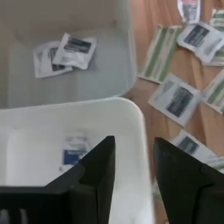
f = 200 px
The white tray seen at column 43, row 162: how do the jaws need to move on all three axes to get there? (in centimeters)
Left: 11.0 centimeters, down: 9.5 centimeters and forward: 12.9 centimeters
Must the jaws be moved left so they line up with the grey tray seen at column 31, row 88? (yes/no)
Yes
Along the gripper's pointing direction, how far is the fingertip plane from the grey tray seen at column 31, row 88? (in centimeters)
18.6 centimeters
